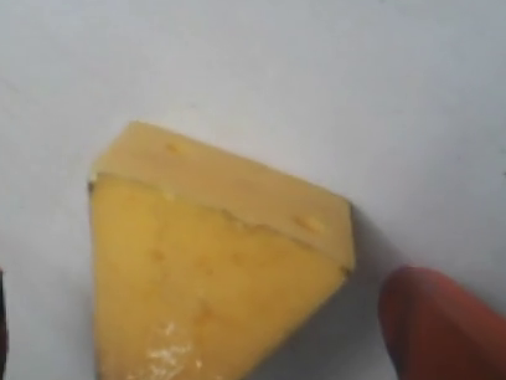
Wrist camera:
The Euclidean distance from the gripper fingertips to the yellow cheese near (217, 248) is 2 centimetres.
